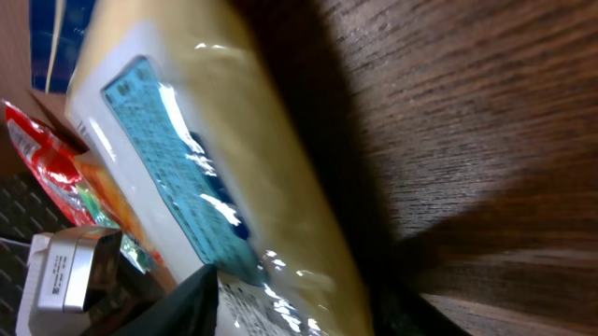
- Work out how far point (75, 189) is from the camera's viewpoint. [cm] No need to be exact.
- 24 cm
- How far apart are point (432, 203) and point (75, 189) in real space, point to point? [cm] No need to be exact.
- 28 cm
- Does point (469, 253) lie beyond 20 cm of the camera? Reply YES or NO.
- NO
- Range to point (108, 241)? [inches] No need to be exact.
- 7 in
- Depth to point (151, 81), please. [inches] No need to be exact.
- 3 in
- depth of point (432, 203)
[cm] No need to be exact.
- 7 cm
